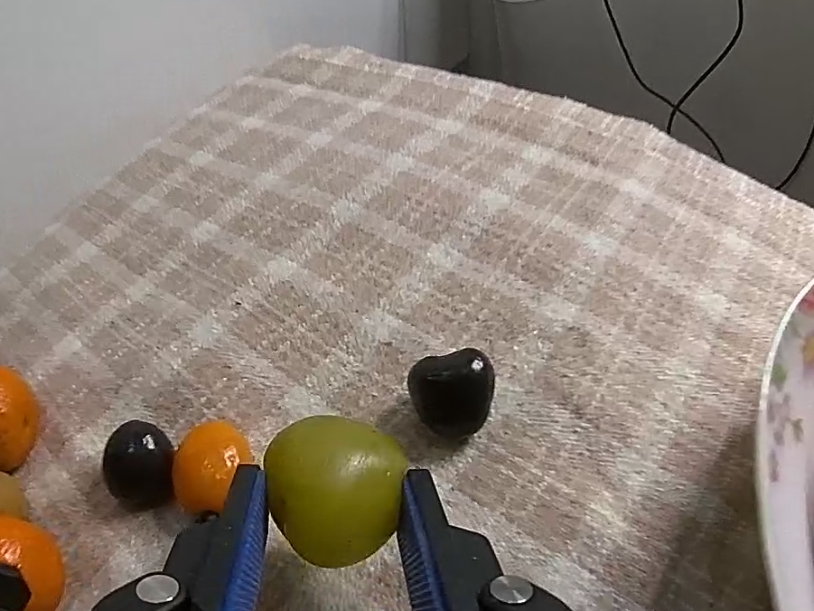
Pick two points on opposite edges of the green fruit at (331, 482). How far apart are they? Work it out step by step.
Real size ≈ 3.3 cm
Edge pixels: (317, 564), (343, 418)
Size in pixels = √((343 − 317)² + (564 − 418)²) = 148 px
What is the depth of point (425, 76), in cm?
28.6
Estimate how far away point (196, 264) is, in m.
0.228
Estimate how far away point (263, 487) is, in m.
0.114
